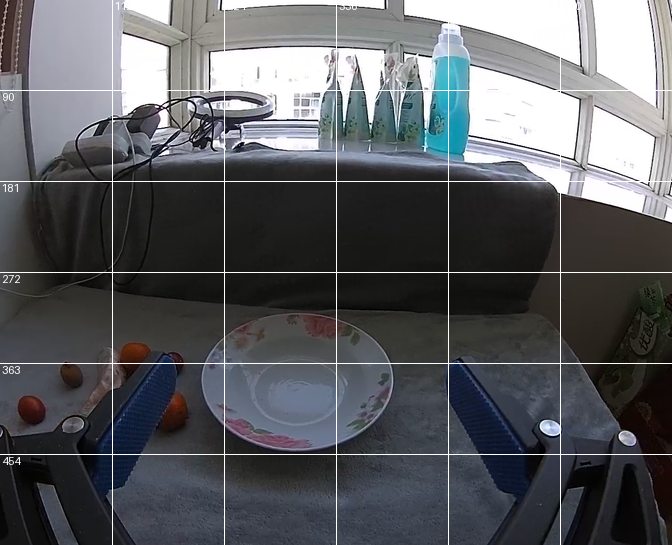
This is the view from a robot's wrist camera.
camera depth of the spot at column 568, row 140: 107.5 cm
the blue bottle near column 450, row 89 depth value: 59.9 cm
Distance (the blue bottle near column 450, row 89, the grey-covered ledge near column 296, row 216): 48.5 cm
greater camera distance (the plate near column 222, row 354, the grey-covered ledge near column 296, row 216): The grey-covered ledge
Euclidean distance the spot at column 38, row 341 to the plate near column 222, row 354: 28.9 cm
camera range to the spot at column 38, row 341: 30.2 cm
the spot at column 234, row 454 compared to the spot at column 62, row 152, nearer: The spot at column 234, row 454
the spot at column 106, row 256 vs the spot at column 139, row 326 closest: The spot at column 139, row 326
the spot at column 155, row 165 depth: 37.0 cm
